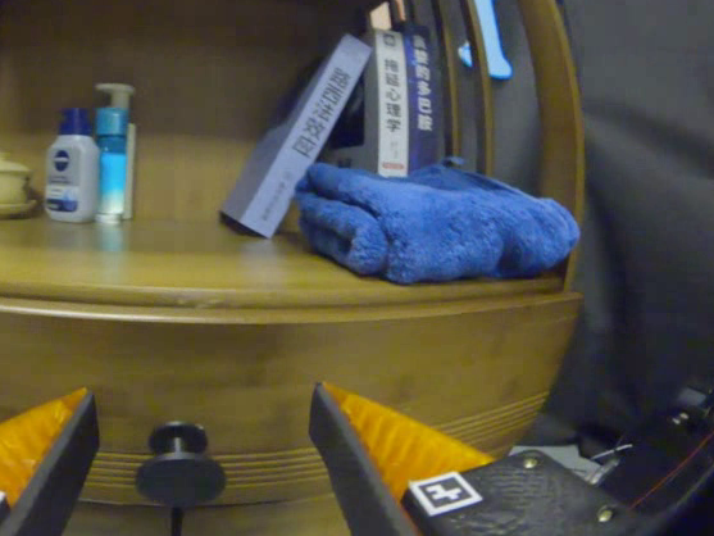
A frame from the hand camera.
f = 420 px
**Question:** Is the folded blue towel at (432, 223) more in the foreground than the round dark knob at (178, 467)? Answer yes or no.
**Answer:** no

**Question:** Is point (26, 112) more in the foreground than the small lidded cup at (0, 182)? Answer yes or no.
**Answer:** no

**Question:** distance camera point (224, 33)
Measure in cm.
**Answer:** 45.4 cm

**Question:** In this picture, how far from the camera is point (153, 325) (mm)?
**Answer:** 155 mm

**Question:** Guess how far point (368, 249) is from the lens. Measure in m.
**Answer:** 0.228 m

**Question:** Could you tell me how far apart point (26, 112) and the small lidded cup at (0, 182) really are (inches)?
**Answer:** 5.7 in

